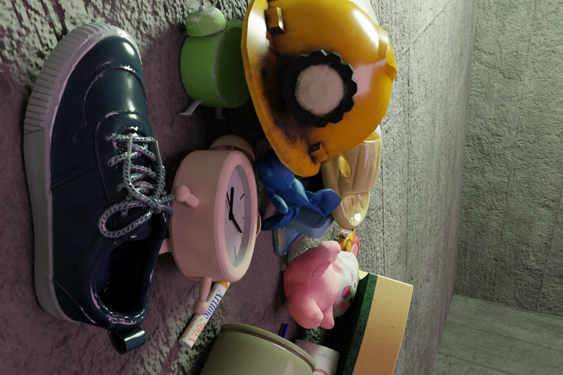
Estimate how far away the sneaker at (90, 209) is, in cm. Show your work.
Edges: (92, 23), (119, 353)
Physical size across the line of sight ≈ 24.3 cm
Size in pixels = √((119 − 92)² + (353 − 23)²) = 331 px
Focal length ≈ 480 px
Distance = focal length × physical size / size in pixels = 480 × 24.3 / 331 = 35.2 cm
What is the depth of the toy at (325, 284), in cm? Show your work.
Edges: (325, 240), (325, 329)
Physical size across the line of sight ≈ 14.7 cm
Size in pixels = 329 − 240 = 89 px
Distance = focal length × physical size / size in pixels = 480 × 14.7 / 89 = 79.3 cm
